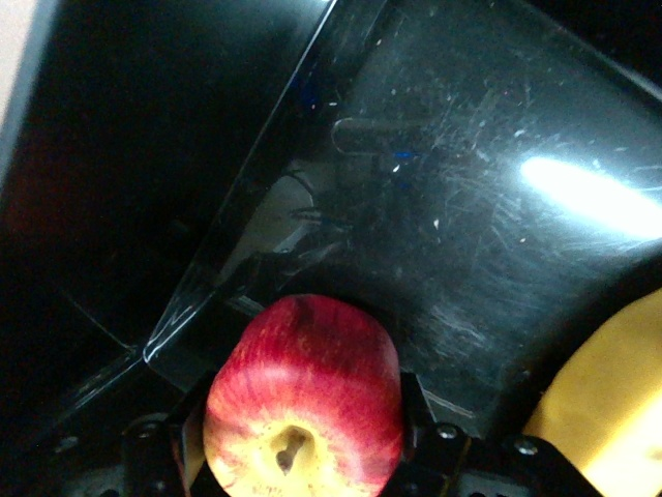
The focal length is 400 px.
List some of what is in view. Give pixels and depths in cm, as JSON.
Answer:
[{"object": "apple", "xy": [302, 399], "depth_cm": 11.9}]

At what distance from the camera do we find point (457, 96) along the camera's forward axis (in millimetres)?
144

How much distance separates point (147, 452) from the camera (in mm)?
102

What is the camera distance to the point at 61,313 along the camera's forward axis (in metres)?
0.12

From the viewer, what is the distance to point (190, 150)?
0.12 metres

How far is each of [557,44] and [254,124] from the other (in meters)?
0.11

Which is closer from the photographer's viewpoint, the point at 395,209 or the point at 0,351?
the point at 0,351

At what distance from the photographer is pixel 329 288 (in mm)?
173

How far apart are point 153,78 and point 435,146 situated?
10.0cm

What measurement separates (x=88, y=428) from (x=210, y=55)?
15.5 centimetres

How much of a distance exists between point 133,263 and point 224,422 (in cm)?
6.1

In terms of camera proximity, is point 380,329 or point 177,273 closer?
point 380,329

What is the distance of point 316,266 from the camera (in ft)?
0.56

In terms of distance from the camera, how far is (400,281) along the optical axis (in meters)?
0.17

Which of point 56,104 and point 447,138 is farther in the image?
point 447,138

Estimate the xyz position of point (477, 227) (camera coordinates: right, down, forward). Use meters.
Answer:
(0.055, -0.010, 0.155)

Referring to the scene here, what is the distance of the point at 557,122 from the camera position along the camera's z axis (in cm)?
14.0

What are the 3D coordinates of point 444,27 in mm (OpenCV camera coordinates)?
(38, -78, 138)
